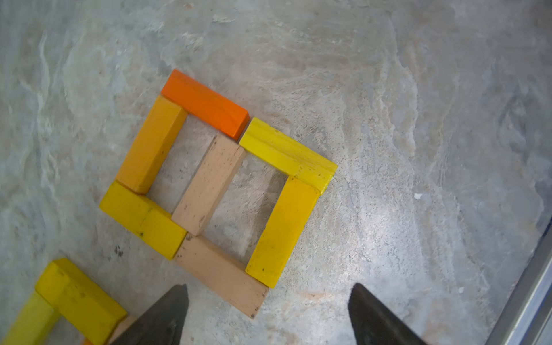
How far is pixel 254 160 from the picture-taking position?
0.190 metres

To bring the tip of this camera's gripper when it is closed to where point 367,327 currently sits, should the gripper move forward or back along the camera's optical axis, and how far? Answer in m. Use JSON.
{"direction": "back", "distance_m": 0.025}

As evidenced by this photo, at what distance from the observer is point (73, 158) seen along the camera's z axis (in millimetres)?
205

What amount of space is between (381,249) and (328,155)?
3.66 inches

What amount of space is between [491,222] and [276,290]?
19.9 centimetres

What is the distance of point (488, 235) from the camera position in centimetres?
16.8

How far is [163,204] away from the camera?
0.635ft

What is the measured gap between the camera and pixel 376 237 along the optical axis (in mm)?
175

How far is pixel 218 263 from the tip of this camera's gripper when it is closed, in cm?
9.0

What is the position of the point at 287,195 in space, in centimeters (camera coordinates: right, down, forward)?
(1.7, 1.2, 16.9)

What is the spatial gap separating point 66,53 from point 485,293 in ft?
1.552

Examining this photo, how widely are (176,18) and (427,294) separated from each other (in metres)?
0.355

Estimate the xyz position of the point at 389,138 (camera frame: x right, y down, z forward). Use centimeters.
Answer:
(11.5, -3.7, 18.2)

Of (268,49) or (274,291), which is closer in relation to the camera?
(274,291)

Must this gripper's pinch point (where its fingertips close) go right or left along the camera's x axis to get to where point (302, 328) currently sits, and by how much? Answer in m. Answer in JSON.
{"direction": "right", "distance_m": 0.031}

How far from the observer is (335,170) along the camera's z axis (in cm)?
17.0

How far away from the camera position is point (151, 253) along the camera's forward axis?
18.9cm

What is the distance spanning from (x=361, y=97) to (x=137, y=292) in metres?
0.281

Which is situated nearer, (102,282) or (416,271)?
(416,271)

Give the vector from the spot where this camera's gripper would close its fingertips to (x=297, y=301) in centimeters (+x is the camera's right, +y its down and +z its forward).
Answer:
(2.7, 5.2, 8.0)

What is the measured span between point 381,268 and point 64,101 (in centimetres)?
36.2

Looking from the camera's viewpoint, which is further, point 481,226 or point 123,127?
point 123,127

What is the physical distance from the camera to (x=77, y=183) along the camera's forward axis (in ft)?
0.661

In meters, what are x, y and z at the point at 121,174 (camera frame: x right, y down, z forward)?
(-0.142, -0.006, 0.187)

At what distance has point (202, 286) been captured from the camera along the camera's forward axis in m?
0.183
